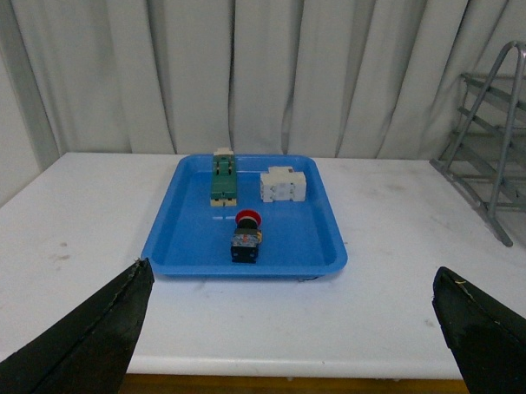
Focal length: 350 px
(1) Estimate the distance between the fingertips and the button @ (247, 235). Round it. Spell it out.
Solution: thirty-seven centimetres
